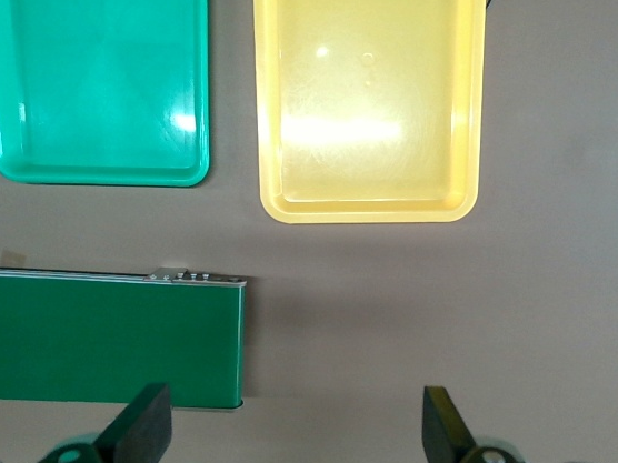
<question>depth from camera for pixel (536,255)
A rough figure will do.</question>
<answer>It's about 550mm away.</answer>
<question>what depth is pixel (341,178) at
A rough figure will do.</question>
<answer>Close to 540mm.</answer>
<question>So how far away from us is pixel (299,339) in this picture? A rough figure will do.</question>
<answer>It's 569mm away.</answer>
